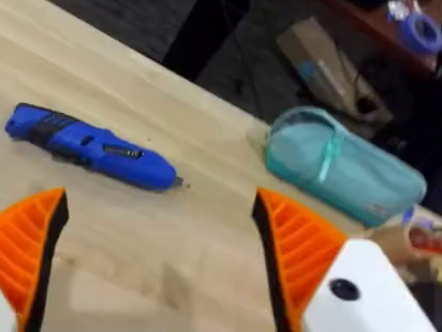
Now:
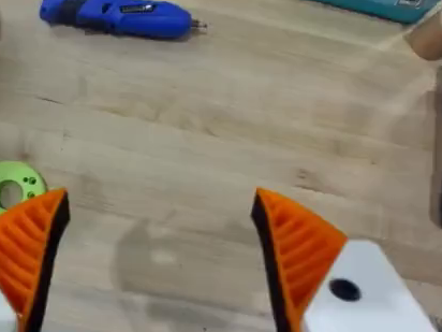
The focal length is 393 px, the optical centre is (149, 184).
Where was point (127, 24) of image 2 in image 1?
[106, 163]
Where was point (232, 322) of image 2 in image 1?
out of view
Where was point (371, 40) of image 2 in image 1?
hidden
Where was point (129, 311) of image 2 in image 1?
out of view
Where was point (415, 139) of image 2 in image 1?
out of view
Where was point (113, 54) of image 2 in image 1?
[79, 189]
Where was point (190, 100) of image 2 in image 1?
[156, 262]
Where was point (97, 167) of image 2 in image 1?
hidden
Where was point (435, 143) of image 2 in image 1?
out of view
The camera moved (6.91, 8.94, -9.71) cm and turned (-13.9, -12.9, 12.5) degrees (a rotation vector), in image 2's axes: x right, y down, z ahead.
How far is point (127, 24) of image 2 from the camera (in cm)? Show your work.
Match in image 1: (106, 163)
Lens distortion: small
Corrected for the turn = (106, 163) rotated by (13.9, 12.9, -12.5) degrees = (180, 65)
Disparity in x = 180 - 127 = 53 px
Pixels from centre = 180 - 149 = 31 px
Depth = (focal length × move right - pixels from centre × move ahead) / disparity = (393 × 6.91 - 31 × (-9.71)) / 53 = (2715.63 - (-301.01)) / 53 = 3016.64 / 53 = 56.9 cm
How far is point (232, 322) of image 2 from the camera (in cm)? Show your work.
Match in image 1: out of view, so can't triangulate
Depth by eye ≈ 54.9 cm
